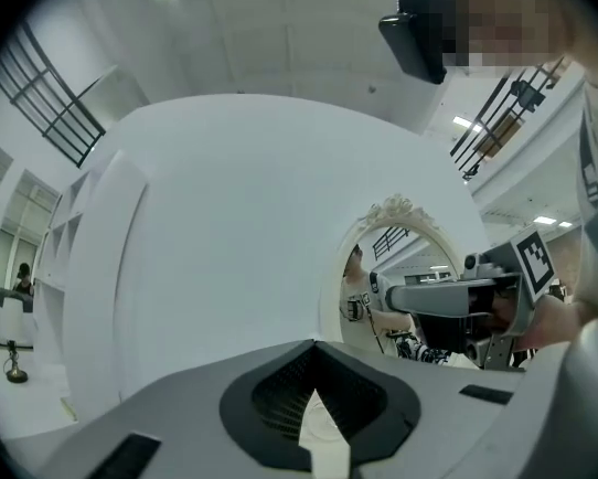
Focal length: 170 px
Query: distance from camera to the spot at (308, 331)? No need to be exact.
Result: 42 cm
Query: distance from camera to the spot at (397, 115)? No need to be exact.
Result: 339 cm
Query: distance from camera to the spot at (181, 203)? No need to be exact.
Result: 65 cm
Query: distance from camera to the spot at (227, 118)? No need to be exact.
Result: 89 cm
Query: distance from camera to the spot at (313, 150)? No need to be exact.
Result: 69 cm
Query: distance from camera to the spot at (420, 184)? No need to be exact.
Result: 59 cm
